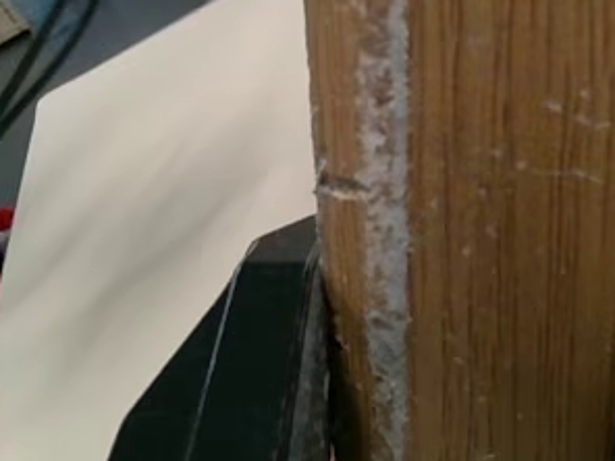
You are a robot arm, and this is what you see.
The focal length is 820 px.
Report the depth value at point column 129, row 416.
6.5cm.
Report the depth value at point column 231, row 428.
6.1cm.
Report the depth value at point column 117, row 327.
33.3cm.
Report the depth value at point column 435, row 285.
6.7cm.
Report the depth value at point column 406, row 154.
6.4cm.
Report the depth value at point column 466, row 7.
6.0cm.
